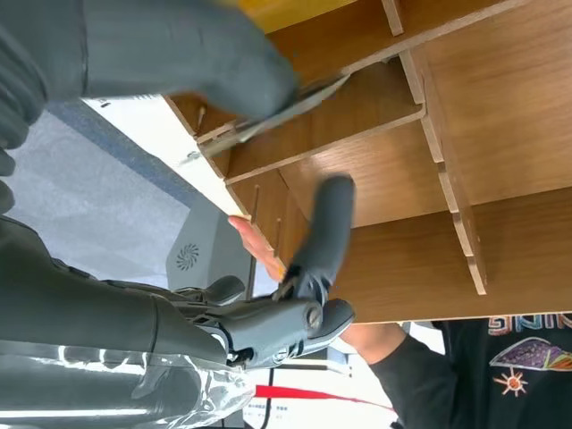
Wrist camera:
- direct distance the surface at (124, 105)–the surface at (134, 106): 0.6 centimetres
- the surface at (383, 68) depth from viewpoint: 16.2 centimetres
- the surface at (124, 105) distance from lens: 24.1 centimetres
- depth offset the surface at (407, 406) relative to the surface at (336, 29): 53.5 centimetres
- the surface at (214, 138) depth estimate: 17.8 centimetres
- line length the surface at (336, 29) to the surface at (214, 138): 6.8 centimetres
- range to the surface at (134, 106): 24.0 centimetres
